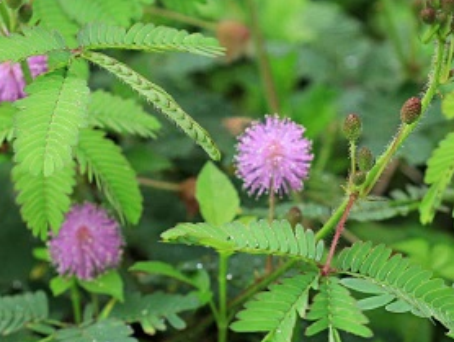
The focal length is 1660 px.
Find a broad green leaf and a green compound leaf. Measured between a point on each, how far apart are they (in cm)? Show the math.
Broad green leaf: pixel (51, 121), depth ≈ 42.3 cm
Green compound leaf: pixel (147, 40), depth ≈ 43.3 cm
Gap across the image ≈ 3.2 cm
Depth gap = 43.3 - 42.3 = 1.0 cm
Straight-line distance = sqrt(gap across the image^2 + depth gap^2) = sqrt(3.2^2 + 1.0^2) = 3.4 cm
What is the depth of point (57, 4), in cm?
48.4
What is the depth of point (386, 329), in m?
0.548
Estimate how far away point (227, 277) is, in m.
0.480
